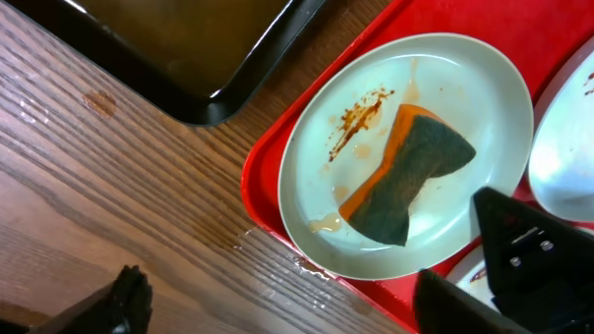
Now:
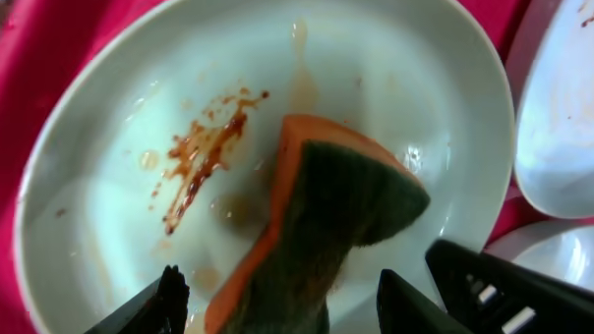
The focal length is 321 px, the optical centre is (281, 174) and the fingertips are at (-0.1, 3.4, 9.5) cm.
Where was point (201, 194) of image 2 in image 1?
[350, 141]
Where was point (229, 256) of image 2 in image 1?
[357, 180]
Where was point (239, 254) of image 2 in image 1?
[363, 179]
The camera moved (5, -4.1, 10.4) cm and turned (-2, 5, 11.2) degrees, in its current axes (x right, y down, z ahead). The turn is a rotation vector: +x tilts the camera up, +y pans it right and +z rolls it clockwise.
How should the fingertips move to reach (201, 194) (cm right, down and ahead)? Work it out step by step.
In image 1: (350, 141)
Lens distortion: small
Without the rotation = (350, 141) rotated by (2, -5, -11.2) degrees = (313, 120)
Disparity in x = 313 − 201 = 112 px
Pixels from centre = 313 − 281 = 32 px
Depth = (focal length × move right − pixels from centre × move ahead) ÷ disparity = (321 × 5 − 32 × 10.4) ÷ 112 = (1605 − 332.8) ÷ 112 = 1272.2 ÷ 112 = 11.4 cm
Right of the camera = (x − centre x) × depth ÷ focal length = (201 − 281) × 11.4 ÷ 321 = -2.8 cm
Down from the camera = (y − centre y) × depth ÷ focal length = (194 − 174) × 11.4 ÷ 321 = 0.7 cm
From the fingertips = (right, down, depth) − fingertips = (-2.8, 0.7, 11.4) − (-0.1, 3.4, 9.5) = (-2.7, -2.7, 1.9) cm
Between the fingers? no
